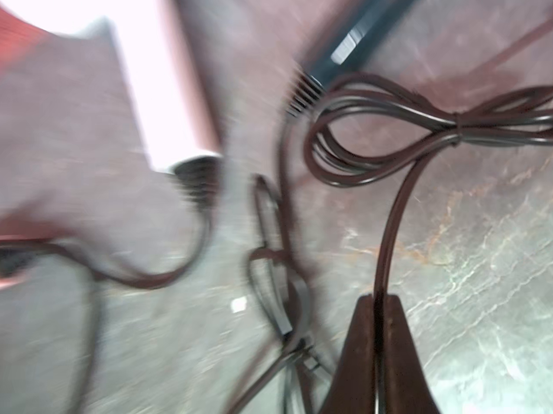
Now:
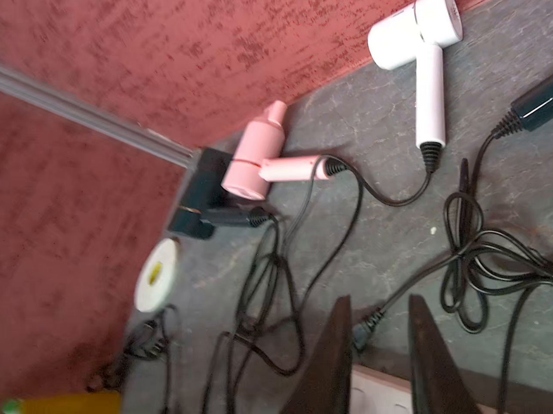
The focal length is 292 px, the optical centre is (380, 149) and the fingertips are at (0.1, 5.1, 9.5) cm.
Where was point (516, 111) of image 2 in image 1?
[312, 68]
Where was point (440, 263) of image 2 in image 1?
[270, 369]
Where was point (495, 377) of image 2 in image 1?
out of view
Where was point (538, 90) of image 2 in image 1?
[335, 27]
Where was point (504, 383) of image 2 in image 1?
out of view
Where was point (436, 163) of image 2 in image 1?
[213, 190]
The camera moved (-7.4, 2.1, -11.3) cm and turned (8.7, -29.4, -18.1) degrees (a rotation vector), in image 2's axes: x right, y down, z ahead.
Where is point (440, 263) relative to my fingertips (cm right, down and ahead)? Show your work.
In image 1: (270, 369)
Lens distortion: small
Corrected for the turn = (270, 369) rotated by (-8.7, 29.4, 18.1) degrees = (350, 391)
Disparity in y = 391 - 263 = 128 px
Pixels from centre = 391 - 149 = 242 px
Depth = (focal length * move down - pixels from centre * move ahead) / disparity = (292 * 2.1 - 242 * (-11.3)) / 128 = (613.2 - (-2734.6)) / 128 = 3347.8 / 128 = 26.2 cm
Right of the camera ≈ 5.4 cm
Down from the camera ≈ 9.6 cm
Offset = (right, down, depth) - fingertips = (5.4, 9.6, 26.2) - (0.1, 5.1, 9.5) = (5.3, 4.5, 16.7) cm
Between the fingers? no
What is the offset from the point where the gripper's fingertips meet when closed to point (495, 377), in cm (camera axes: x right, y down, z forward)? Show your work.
In image 1: out of view, so can't triangulate
Estimated depth ≈ 22.4 cm
Right of the camera ≈ 8.9 cm
Down from the camera ≈ 16.4 cm
Offset = (right, down, depth) - fingertips = (8.9, 16.4, 22.4) - (0.1, 5.1, 9.5) = (8.8, 11.3, 12.9) cm
Between the fingers? no
